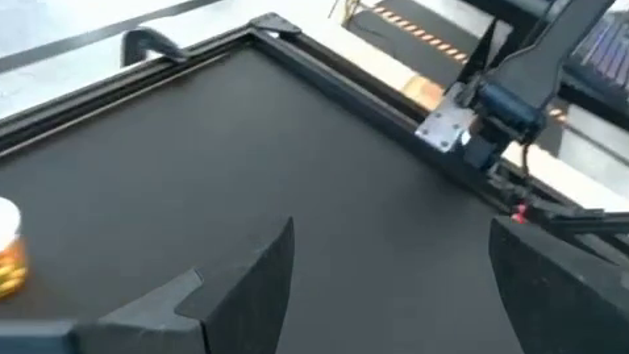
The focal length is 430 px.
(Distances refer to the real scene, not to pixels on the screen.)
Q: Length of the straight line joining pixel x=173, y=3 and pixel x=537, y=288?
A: I get 233.7 cm.
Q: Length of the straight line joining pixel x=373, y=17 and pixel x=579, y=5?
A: I get 229.5 cm.
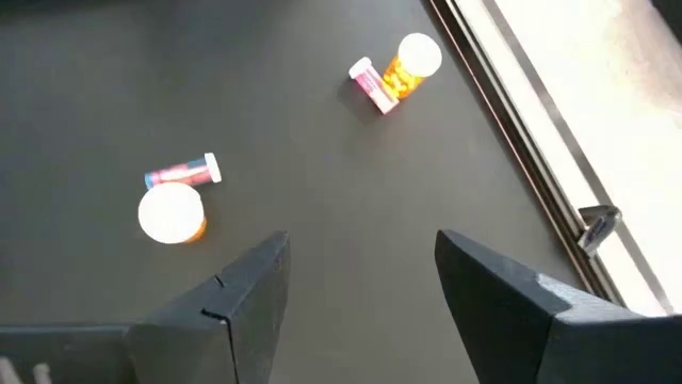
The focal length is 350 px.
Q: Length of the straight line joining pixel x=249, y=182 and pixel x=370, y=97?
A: I get 16.8 cm.
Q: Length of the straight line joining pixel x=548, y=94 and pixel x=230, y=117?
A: I get 164.3 cm.
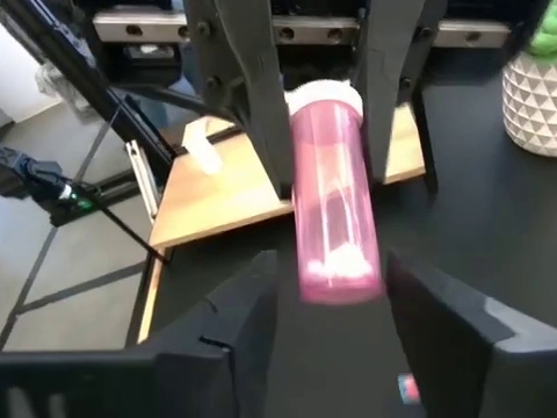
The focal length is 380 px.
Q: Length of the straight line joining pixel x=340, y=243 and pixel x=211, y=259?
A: I get 47.3 cm.
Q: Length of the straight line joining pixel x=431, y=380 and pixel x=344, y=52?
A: I get 14.2 cm.
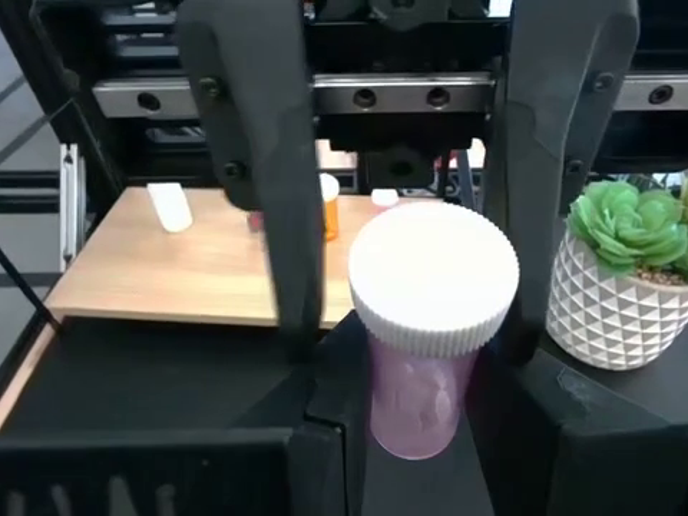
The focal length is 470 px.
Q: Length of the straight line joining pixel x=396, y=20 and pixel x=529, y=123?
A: I get 5.1 cm.
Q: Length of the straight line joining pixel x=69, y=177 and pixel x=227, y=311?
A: I get 28.8 cm.
